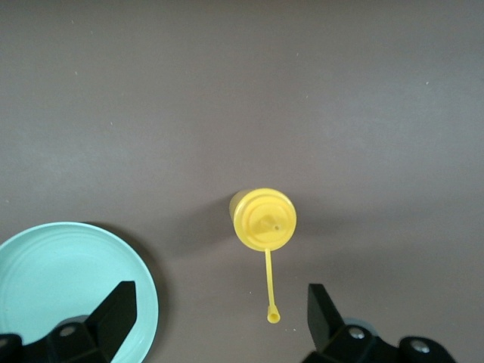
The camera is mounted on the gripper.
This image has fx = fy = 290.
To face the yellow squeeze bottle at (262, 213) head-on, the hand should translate 2.5 cm right and 3.1 cm up.
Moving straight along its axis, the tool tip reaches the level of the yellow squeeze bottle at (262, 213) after 5.4 cm.
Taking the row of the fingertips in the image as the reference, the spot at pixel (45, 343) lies below it.
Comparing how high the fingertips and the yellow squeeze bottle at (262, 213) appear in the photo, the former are lower.
